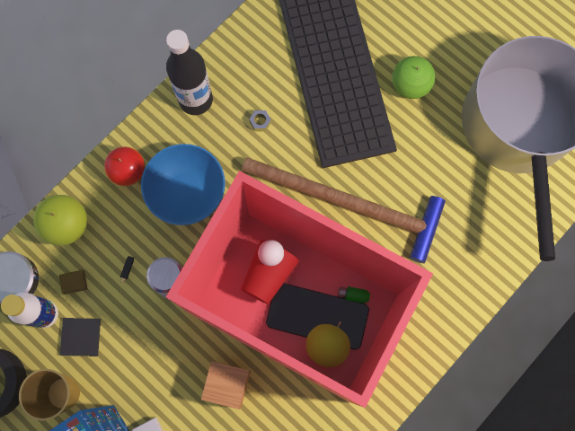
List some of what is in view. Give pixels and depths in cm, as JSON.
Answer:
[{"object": "block", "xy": [73, 282], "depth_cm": 120.3}, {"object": "cup", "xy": [267, 277], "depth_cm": 115.7}]

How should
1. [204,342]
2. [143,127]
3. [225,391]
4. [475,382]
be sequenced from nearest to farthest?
[225,391] < [204,342] < [143,127] < [475,382]

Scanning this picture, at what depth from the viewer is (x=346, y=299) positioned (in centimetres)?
119.7

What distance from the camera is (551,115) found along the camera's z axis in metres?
1.283

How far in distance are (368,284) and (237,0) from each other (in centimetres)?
137.8

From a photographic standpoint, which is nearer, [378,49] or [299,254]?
[299,254]

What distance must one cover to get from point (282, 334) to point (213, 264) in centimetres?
16.5

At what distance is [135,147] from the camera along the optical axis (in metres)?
1.270

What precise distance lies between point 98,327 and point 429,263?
548mm

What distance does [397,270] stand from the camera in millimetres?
1049

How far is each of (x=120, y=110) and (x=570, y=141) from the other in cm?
139.1

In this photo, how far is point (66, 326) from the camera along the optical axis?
119.9 cm

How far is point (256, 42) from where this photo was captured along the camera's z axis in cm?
131.3

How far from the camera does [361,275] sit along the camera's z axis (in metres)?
1.222

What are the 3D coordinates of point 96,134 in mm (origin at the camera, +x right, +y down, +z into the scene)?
(-568, -242, 2221)

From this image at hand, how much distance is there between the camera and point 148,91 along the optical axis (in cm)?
225.1

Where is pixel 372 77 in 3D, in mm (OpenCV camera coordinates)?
(146, -238, 1286)

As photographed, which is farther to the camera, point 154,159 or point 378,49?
point 378,49
